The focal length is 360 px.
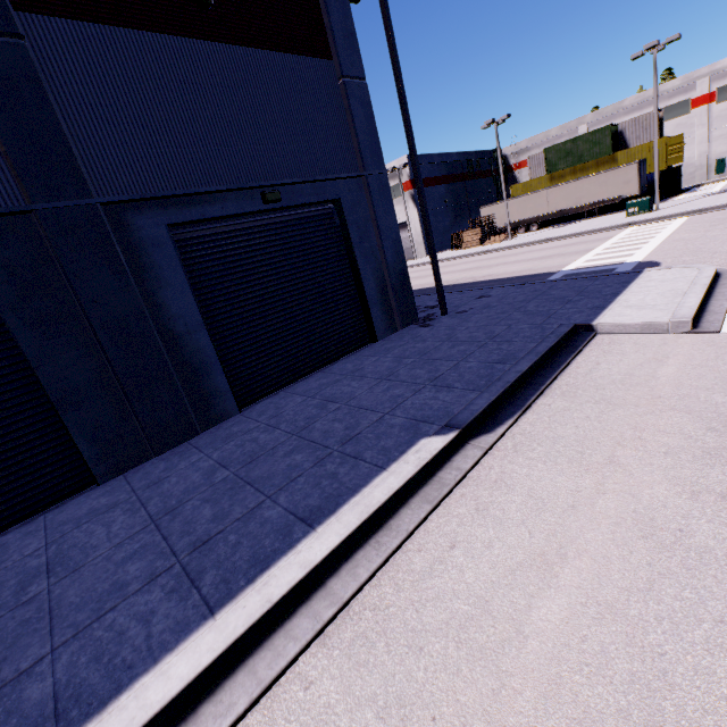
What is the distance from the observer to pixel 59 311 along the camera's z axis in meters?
6.51

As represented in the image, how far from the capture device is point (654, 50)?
22.8m

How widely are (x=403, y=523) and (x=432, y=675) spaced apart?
61.2 inches

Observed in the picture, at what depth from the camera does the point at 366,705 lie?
2.72 m

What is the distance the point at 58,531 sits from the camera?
5734 millimetres

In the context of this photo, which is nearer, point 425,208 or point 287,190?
point 287,190

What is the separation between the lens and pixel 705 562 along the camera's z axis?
3051mm

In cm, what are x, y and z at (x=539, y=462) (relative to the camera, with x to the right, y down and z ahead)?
(229, 129, 473)

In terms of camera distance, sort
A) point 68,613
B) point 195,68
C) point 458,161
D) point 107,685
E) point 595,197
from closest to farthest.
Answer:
point 107,685 → point 68,613 → point 195,68 → point 595,197 → point 458,161

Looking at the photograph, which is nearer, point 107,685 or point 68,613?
point 107,685

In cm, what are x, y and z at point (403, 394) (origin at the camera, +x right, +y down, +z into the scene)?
(80, 62, 721)

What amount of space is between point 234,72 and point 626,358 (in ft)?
34.1

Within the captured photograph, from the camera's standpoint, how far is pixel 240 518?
15.8 feet

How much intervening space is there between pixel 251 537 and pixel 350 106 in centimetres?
1121

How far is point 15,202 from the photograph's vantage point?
606 cm

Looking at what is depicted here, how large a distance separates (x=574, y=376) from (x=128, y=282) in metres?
8.59

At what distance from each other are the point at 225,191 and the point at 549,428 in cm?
818

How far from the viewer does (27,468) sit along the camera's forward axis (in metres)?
6.58

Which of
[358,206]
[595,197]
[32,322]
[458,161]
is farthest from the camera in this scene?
[458,161]

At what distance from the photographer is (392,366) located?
9000 millimetres

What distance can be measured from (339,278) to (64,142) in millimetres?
6650

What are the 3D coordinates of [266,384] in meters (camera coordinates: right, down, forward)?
(-2.58, 0.56, 9.65)
